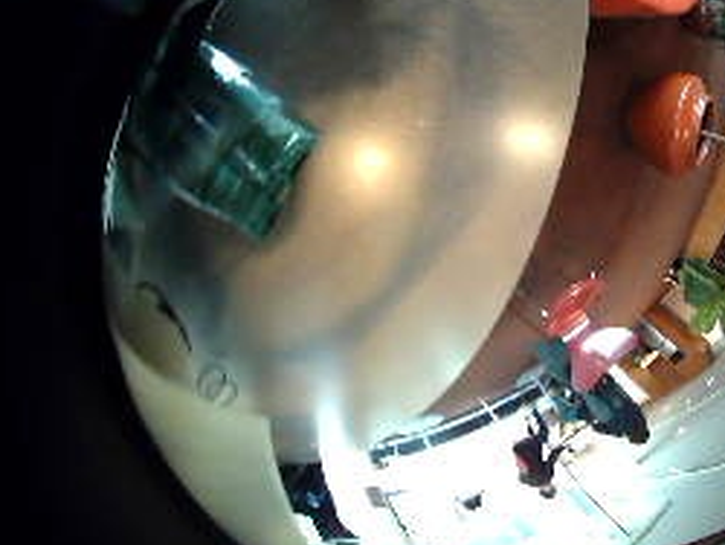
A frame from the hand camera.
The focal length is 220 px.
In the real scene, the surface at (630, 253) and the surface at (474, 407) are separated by 298.9 cm, point to point.
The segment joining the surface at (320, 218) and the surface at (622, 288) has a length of 350.6 cm.
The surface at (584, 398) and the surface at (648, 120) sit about 243.2 cm from each other.
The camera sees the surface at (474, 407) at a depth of 267.6 cm.
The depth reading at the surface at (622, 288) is 143.4 cm.
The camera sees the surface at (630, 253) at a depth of 106.1 cm.
